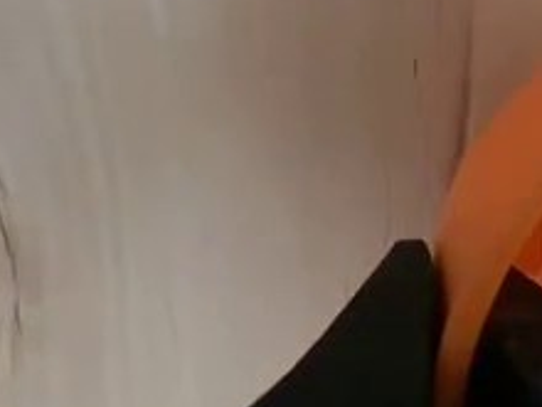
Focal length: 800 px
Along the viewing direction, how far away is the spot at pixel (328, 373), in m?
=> I'd say 0.069 m.
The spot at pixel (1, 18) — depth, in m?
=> 0.133 m.
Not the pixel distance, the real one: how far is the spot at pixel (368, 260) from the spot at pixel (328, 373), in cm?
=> Just about 7.5 cm.
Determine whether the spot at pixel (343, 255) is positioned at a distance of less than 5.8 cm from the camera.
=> No.
